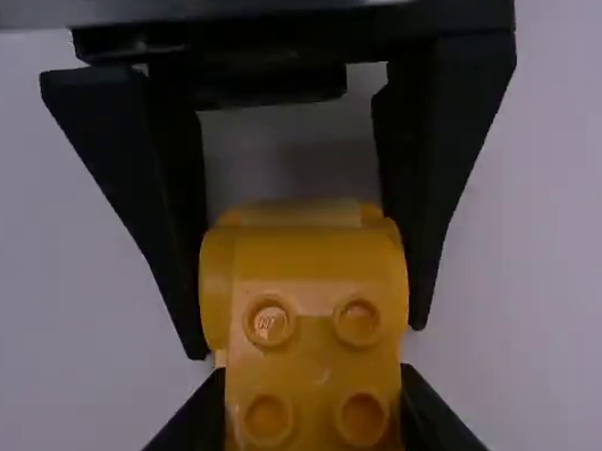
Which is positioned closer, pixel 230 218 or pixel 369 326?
pixel 369 326

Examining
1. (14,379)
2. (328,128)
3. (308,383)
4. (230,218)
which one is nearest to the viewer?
(308,383)

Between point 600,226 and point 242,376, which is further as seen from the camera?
point 600,226

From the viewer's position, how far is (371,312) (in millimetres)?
82

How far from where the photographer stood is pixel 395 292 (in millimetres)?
84

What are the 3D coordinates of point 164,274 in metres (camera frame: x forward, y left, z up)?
(0.109, 0.033, -0.012)

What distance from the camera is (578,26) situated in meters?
0.182

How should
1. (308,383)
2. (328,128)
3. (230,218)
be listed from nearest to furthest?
(308,383)
(230,218)
(328,128)

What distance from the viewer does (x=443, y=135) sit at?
0.324ft

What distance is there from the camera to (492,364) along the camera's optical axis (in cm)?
13.7

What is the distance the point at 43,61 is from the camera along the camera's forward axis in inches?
7.02

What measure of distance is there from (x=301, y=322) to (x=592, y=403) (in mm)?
110

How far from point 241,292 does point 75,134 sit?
0.048m

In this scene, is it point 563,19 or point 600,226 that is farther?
point 563,19

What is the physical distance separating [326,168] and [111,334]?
90mm

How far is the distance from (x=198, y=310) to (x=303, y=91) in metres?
0.073

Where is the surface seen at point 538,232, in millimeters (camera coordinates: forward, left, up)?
(152, -83, -2)

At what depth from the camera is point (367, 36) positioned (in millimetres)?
92

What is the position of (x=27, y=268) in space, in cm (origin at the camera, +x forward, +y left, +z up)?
(15.0, 9.1, -1.4)

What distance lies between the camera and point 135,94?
89 millimetres

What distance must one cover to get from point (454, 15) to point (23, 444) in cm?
16.1

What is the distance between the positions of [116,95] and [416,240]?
0.248 ft

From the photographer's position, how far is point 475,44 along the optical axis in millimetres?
90
